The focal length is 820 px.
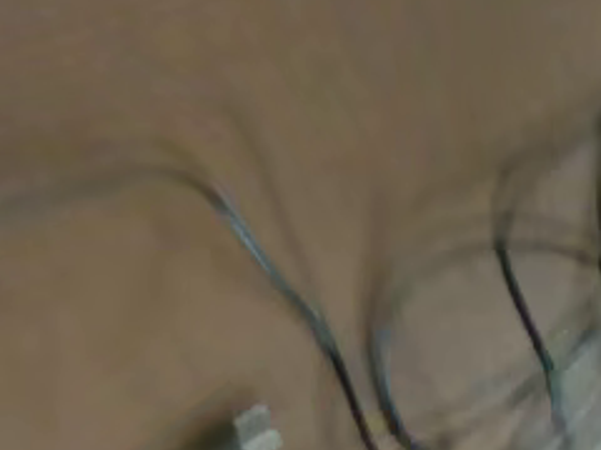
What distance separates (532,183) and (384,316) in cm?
7.8

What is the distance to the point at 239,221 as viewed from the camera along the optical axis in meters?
0.299

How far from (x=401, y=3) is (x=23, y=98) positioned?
13.9 cm

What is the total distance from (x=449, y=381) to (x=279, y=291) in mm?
73

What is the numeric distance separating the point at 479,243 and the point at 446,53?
0.073 m

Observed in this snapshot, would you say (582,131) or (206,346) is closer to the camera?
(206,346)

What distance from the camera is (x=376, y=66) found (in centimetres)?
30.9

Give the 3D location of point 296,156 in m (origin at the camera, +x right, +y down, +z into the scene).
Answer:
(0.000, -0.025, 0.303)

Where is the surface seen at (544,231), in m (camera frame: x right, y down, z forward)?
(0.096, 0.002, 0.311)

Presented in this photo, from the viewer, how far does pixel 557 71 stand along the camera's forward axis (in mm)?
316

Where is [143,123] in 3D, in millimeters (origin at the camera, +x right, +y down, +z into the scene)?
(-54, -35, 298)

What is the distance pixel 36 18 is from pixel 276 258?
116mm

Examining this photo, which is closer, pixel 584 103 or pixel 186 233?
pixel 186 233

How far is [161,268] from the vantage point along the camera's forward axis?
294mm

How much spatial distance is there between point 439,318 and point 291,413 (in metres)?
0.066

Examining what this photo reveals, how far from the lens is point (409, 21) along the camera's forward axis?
311 mm

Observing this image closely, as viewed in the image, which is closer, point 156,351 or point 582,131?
point 156,351

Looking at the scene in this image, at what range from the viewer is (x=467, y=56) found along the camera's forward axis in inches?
12.32

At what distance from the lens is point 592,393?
1.011ft

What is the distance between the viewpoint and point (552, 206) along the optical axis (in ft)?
1.023

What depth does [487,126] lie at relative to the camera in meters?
0.312
